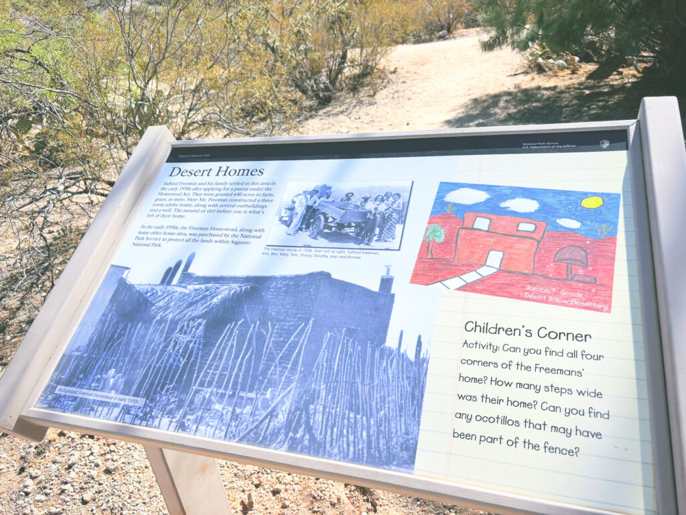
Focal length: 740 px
Looking at this picture, how long is the black and white photograph @ [251, 363]? (in cm) Answer in JSON. Answer: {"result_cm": 50.0}
how far away is the black and white photograph @ [251, 363] from the camera in this shot
(in cm) Answer in JSON. Answer: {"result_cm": 103.7}
